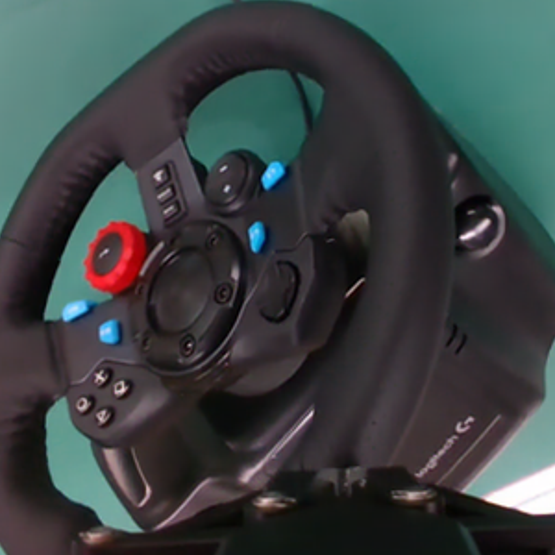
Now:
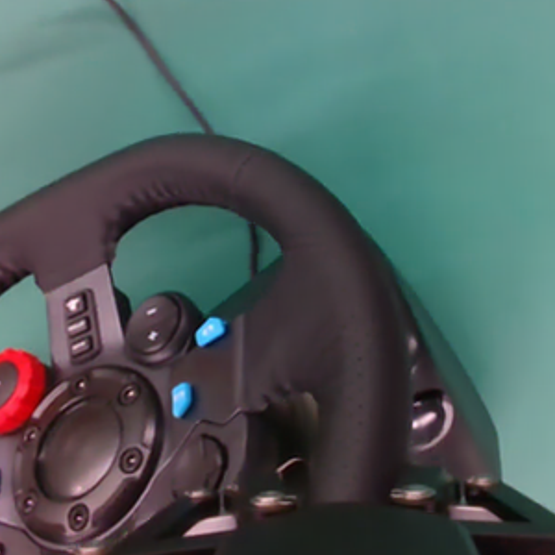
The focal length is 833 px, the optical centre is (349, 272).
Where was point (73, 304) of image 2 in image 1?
[158, 175]
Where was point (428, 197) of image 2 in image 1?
[469, 49]
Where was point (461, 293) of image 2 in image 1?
[516, 137]
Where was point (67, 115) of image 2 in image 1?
[118, 35]
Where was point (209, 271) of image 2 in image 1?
[275, 159]
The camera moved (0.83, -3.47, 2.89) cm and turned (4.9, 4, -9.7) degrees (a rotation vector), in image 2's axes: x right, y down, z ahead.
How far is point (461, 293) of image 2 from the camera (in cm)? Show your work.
Same point in image 1: (516, 137)
Lens distortion: small
Without the rotation = (516, 137) rotated by (-4.9, -4, 9.7) degrees = (469, 235)
Shift in y = 235 - 293 = -58 px
Pixels from centre = 235 - 272 = -37 px
Depth = (focal length * move down - pixels from centre * move ahead) / shift = (833 * (-3.47) - (-37) * 2.89) / (-58) = (-2890.51 - (-106.93)) / (-58) = -2783.58 / (-58) = 48.0 cm
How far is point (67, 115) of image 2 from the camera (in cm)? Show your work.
Same point in image 1: (118, 35)
Lens distortion: small
Without the rotation = (118, 35) rotated by (-4.9, -4, 9.7) degrees = (98, 66)
Shift in y = 66 - 115 = -49 px
Pixels from centre = 66 - 272 = -206 px
Depth = (focal length * move down - pixels from centre * move ahead) / shift = (833 * (-3.47) - (-206) * 2.89) / (-49) = (-2890.51 - (-595.34)) / (-49) = -2295.17 / (-49) = 46.8 cm
